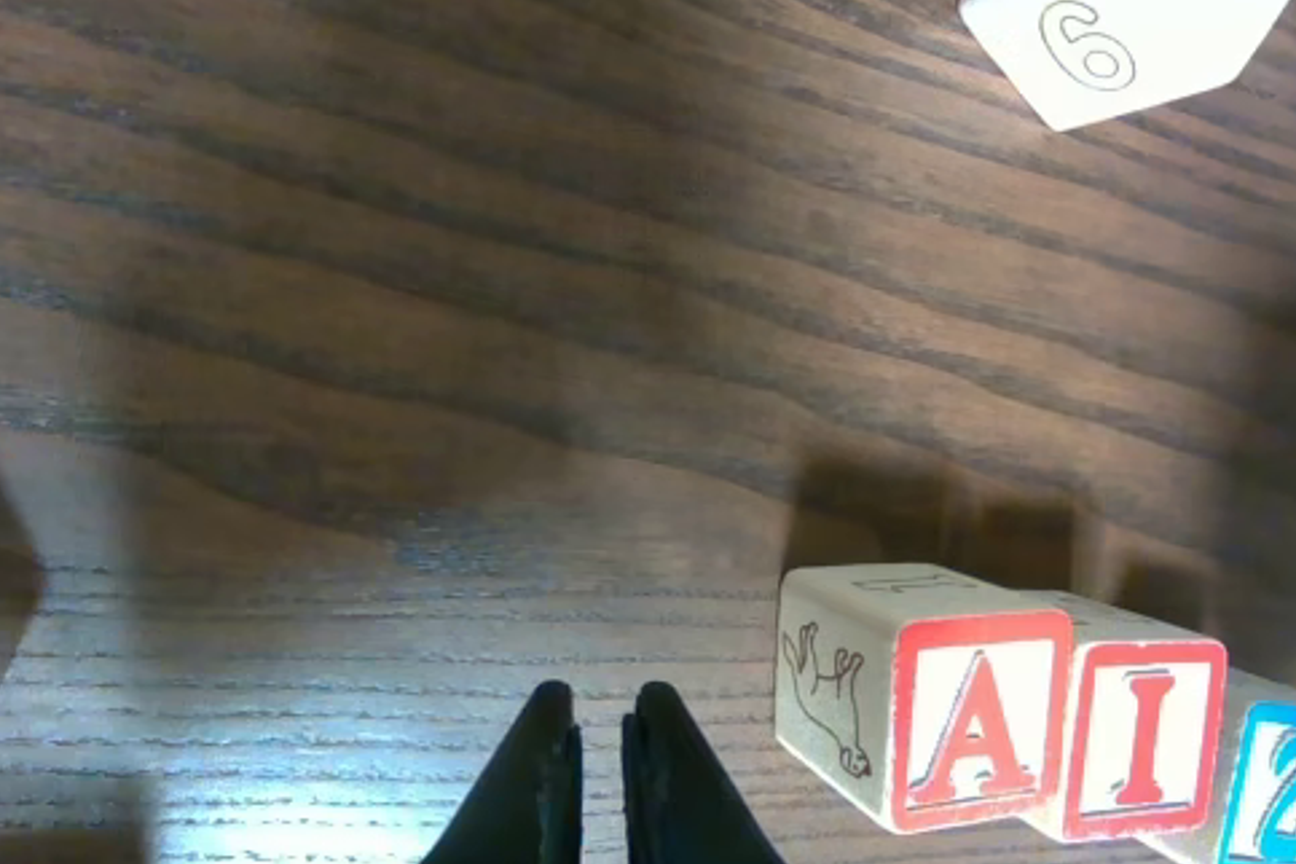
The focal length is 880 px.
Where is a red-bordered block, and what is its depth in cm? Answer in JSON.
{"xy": [980, 666], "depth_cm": 11.6}
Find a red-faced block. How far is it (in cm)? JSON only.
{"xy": [1147, 682], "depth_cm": 12.6}
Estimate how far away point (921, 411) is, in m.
0.15
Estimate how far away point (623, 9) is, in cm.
12.4
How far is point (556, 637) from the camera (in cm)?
12.8
